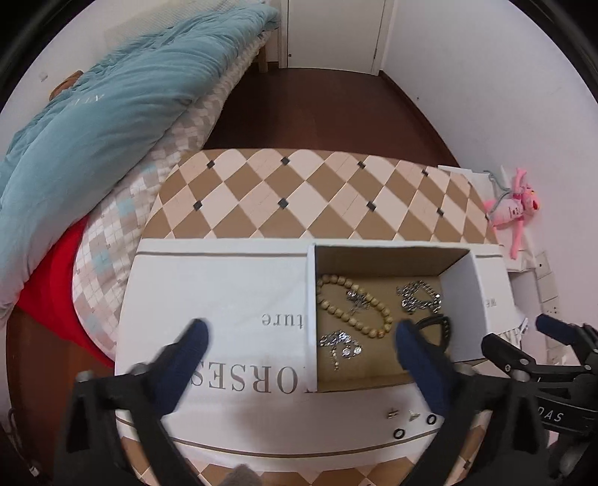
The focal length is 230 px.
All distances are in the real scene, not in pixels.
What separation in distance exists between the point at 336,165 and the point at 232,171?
0.524ft

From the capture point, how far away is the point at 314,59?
150.5 cm

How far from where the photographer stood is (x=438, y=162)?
3.481 ft

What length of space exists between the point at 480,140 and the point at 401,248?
41.48 inches

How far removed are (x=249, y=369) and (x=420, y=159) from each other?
4.184 ft

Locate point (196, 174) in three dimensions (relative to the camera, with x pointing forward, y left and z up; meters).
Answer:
(0.320, 0.164, 0.125)

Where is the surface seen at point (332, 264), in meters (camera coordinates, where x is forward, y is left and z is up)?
(0.225, -0.031, -0.010)

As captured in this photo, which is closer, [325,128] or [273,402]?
[273,402]

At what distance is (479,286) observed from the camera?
0.595ft

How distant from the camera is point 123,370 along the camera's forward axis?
18.9 centimetres

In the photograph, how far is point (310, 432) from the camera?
0.589 feet

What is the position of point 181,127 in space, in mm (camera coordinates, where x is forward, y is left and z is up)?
(378, 250, 264)

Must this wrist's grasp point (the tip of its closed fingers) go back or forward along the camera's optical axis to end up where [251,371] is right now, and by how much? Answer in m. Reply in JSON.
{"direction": "forward", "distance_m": 0.077}

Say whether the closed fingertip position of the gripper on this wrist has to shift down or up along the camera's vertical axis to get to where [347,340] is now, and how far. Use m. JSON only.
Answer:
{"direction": "down", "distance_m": 0.055}

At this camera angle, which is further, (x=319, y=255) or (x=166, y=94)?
(x=166, y=94)

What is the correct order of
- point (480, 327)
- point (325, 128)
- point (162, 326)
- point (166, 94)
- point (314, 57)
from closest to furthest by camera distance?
point (480, 327)
point (162, 326)
point (166, 94)
point (325, 128)
point (314, 57)

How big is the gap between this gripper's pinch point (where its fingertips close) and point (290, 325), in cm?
10.8

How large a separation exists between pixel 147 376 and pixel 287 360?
171 millimetres

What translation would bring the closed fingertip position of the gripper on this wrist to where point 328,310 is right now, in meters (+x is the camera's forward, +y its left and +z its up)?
(0.102, -0.029, -0.023)

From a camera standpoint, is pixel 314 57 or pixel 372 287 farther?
pixel 314 57

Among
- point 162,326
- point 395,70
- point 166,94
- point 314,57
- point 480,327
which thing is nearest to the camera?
point 480,327

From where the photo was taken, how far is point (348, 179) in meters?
0.32

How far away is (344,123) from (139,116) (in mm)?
1161

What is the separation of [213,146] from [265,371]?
1122 mm

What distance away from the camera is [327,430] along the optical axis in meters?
0.18

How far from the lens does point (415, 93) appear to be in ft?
3.88

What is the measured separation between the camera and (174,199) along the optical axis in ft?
0.98
